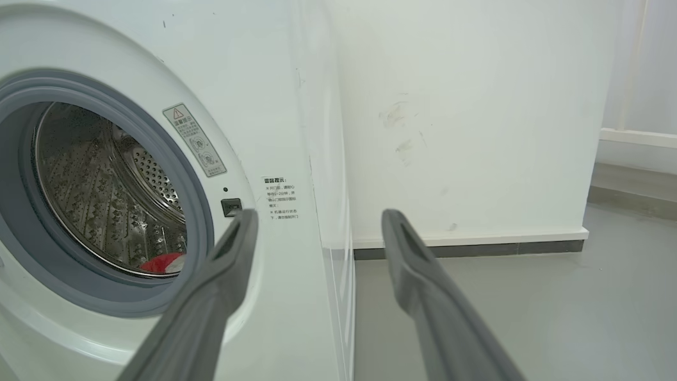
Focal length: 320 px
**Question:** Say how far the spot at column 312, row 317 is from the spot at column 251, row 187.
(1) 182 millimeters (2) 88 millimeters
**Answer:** 1

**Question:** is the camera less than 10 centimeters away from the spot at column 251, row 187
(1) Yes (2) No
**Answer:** 2

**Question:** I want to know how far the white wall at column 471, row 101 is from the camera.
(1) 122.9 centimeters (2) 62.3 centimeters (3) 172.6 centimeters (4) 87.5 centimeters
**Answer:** 4

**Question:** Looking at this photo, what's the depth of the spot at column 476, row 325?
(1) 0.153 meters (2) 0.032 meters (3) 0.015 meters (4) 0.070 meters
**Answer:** 4

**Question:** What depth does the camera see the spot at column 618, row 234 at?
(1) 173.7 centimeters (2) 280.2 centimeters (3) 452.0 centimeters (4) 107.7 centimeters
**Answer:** 4

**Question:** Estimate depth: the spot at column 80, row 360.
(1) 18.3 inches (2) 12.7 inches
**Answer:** 1

